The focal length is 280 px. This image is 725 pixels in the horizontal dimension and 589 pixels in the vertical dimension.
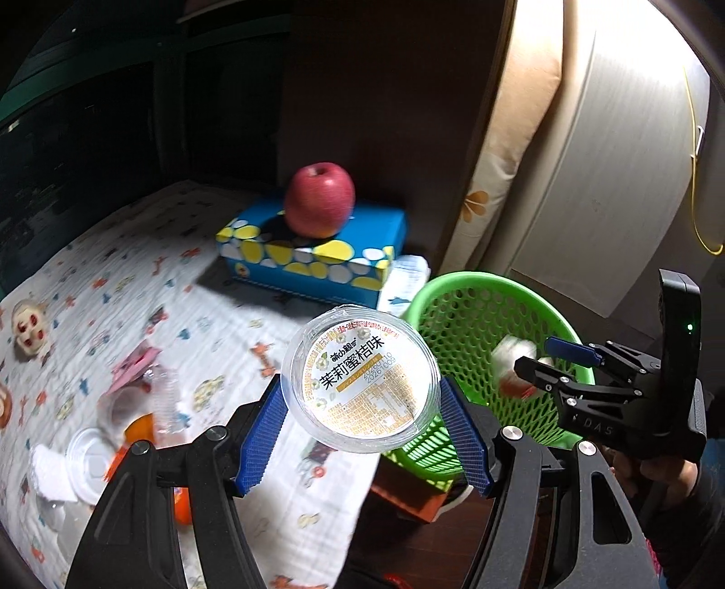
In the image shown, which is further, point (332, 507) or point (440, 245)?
point (440, 245)

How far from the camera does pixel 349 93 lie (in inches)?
12.05

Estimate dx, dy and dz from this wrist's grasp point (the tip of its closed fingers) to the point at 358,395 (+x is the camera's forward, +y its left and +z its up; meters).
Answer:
(-0.016, 0.001, -0.002)

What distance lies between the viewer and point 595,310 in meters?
0.58

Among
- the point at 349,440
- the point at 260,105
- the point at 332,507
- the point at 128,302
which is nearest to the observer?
the point at 349,440

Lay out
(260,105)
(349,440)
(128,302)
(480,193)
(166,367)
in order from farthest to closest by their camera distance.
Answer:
(480,193)
(260,105)
(128,302)
(166,367)
(349,440)

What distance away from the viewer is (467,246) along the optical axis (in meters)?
0.74

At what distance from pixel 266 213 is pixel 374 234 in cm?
15.8

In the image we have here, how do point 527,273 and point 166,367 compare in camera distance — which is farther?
point 527,273

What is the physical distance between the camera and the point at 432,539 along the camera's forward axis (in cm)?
59.1

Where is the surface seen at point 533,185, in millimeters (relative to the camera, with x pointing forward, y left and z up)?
(552, -429, 306)

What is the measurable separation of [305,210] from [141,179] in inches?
25.30

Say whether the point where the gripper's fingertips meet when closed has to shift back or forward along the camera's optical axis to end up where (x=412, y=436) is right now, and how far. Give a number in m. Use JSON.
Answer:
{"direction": "back", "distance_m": 0.027}

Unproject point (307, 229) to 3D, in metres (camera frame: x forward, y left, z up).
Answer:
(0.297, 0.060, 0.088)

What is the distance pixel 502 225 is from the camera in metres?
0.75

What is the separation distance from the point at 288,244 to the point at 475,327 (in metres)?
0.31

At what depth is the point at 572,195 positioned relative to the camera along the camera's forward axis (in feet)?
1.47

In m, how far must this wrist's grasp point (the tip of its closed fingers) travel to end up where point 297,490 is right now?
0.16

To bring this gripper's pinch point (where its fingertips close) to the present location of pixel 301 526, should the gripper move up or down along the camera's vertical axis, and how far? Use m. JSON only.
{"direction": "down", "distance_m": 0.154}

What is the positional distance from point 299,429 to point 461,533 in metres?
0.76

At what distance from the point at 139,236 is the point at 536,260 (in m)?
0.92

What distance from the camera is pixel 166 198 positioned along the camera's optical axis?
0.54m

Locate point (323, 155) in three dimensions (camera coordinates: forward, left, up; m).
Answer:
(0.385, 0.059, 0.238)

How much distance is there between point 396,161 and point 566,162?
0.40 metres

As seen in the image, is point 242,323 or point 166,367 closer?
point 166,367

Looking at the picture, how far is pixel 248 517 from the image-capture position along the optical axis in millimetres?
181

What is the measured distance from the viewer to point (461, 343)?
18.00 inches
